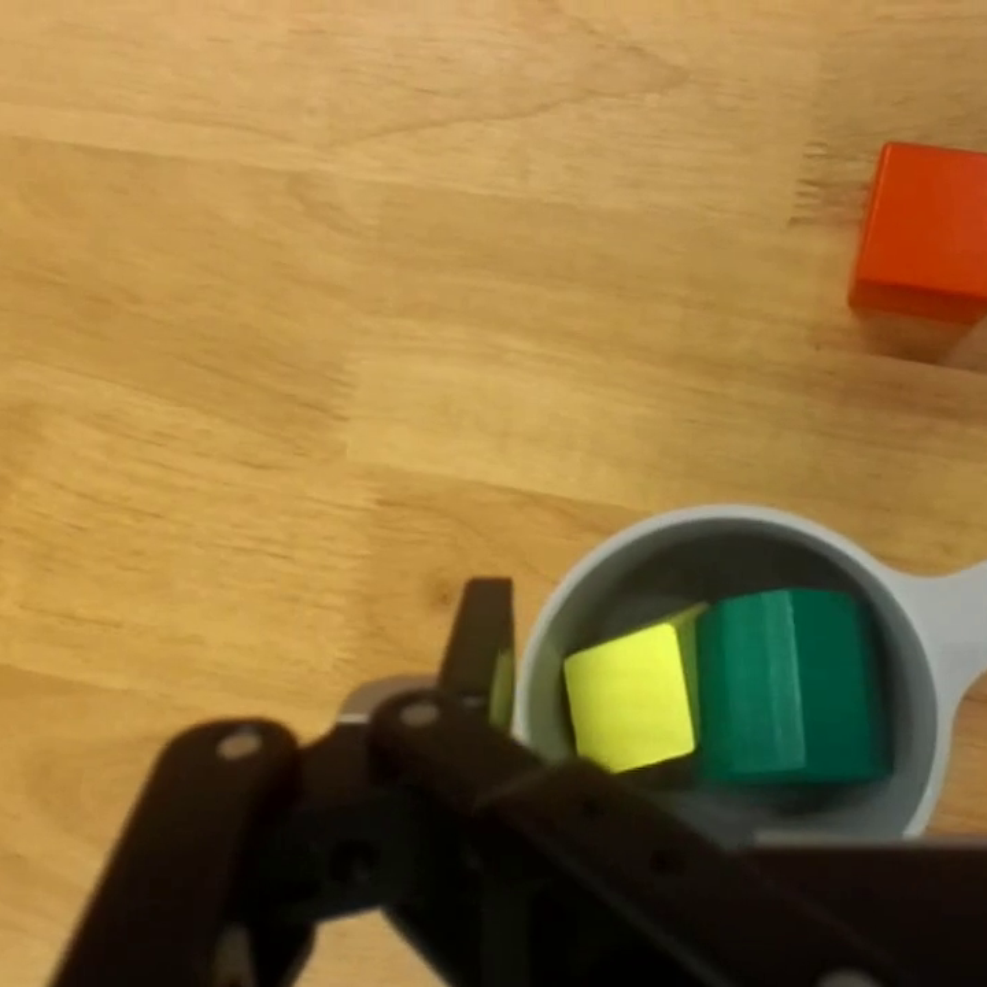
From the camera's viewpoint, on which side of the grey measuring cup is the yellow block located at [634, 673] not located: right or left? Right.
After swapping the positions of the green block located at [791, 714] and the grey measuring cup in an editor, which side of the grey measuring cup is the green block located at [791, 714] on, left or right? Right.
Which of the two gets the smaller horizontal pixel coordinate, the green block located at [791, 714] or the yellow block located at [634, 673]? The yellow block.
